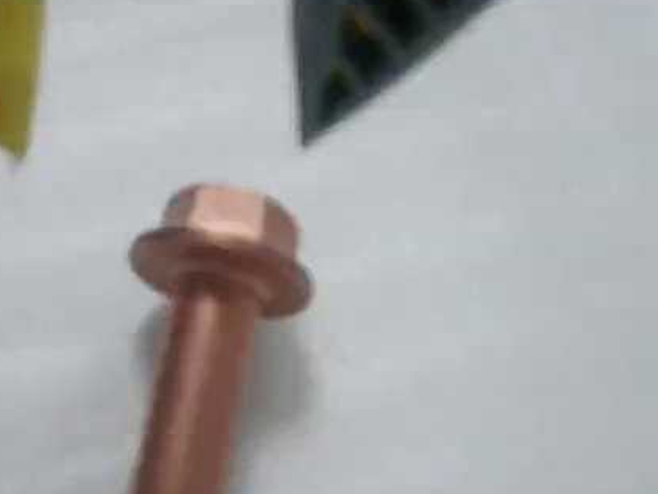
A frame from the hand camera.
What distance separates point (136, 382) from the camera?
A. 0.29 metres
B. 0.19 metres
B
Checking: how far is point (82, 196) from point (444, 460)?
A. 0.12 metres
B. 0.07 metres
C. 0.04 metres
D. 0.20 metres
A
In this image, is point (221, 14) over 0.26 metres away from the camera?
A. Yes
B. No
B
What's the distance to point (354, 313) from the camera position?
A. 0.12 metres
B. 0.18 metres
B
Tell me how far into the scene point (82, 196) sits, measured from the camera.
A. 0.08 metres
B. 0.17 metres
B
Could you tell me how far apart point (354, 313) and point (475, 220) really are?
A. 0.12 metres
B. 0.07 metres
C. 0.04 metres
C
